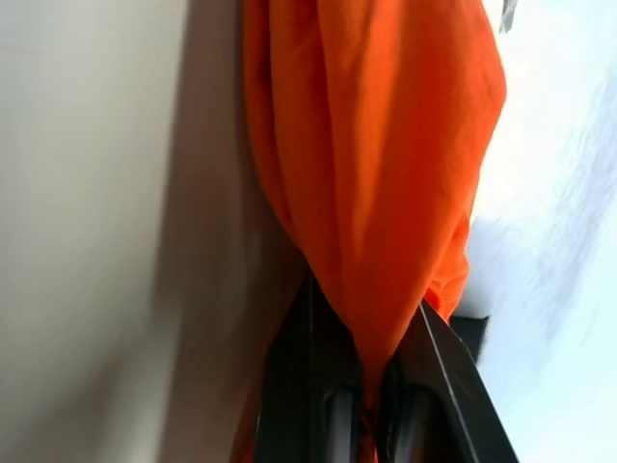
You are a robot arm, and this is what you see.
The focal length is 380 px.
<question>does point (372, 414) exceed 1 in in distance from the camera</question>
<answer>yes</answer>
